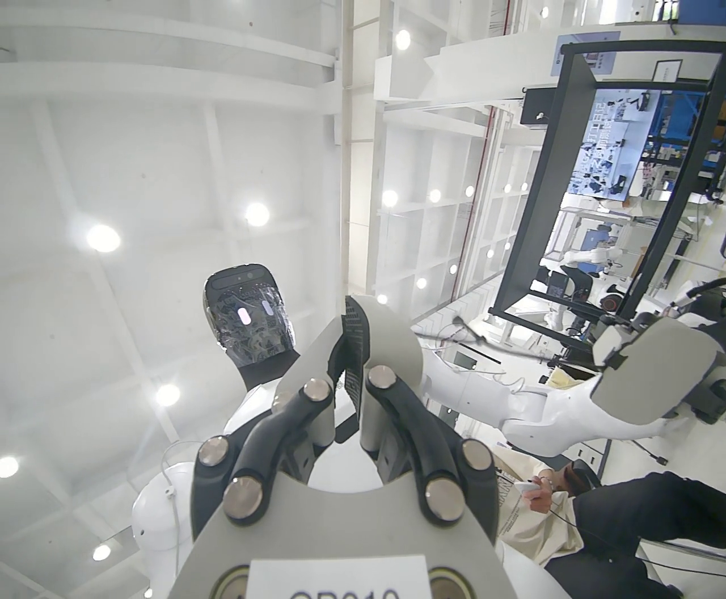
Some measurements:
What's the distance from my viewpoint to pixel (63, 461)?
2.52 meters
Estimate the distance from the camera to pixel (628, 378).
0.18 meters
Pixel (599, 506) is how far from the camera?
0.65 meters
distance from camera to pixel (463, 134)?
3.86 meters
Report the point-to-point distance between pixel (287, 272) and pixel (628, 378).
3.49 meters
Which is closer to where the photo was taken from, pixel (485, 264) or pixel (126, 191)?
pixel (126, 191)
